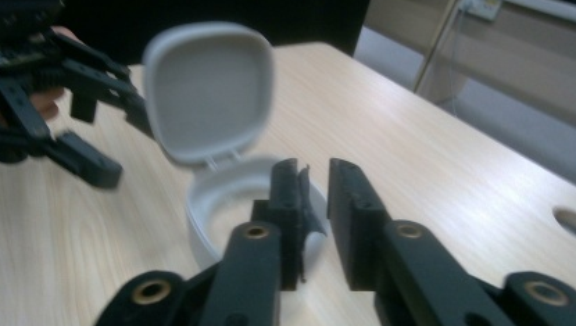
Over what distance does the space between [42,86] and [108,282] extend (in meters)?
0.147

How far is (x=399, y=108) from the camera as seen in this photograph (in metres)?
0.493

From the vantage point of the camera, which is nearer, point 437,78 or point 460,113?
point 437,78

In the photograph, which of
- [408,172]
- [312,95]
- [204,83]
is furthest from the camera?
[312,95]

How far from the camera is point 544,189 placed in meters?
0.392

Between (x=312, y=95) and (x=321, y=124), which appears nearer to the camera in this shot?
(x=321, y=124)

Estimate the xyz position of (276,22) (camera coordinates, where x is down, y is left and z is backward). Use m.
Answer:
(-0.353, 0.028, -0.757)

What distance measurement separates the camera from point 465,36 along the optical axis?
1520mm

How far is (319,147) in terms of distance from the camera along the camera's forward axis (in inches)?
15.16

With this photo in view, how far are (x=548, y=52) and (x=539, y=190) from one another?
1.330 metres

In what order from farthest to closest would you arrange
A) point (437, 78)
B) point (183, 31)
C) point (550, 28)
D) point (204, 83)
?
point (437, 78)
point (550, 28)
point (204, 83)
point (183, 31)

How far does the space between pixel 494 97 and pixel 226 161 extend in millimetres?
2359

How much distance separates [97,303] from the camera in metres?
0.211

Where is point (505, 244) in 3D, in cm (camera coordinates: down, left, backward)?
(8.5, -22.5, -31.1)

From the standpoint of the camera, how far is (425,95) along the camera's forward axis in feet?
6.077

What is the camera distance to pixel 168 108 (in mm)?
157

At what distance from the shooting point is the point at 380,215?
0.245 feet

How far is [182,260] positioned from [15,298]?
11.1 cm

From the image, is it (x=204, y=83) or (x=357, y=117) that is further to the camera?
(x=357, y=117)

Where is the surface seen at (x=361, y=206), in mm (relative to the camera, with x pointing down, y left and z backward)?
(11, -18, -75)

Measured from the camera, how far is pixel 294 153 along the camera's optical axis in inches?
14.54

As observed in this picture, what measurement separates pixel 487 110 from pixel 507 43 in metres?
0.780

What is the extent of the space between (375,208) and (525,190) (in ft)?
1.372
